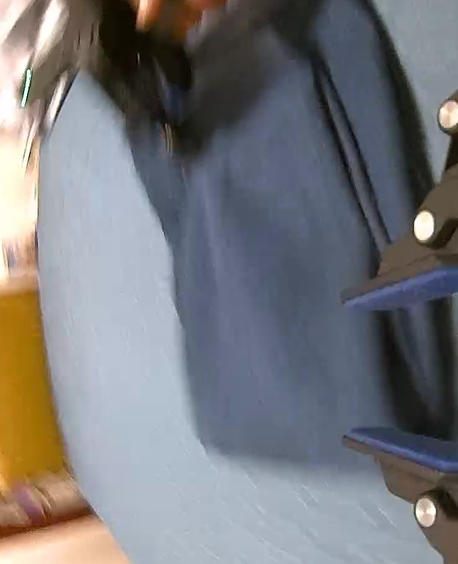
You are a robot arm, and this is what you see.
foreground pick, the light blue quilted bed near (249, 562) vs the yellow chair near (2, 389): The light blue quilted bed
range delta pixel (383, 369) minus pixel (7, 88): -0.767 m
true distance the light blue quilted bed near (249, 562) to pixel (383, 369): 0.274 m
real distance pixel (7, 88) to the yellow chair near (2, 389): 1.127 m
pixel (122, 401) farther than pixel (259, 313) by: 0.353 m
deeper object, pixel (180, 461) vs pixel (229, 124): Pixel (180, 461)
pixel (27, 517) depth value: 2.028 m
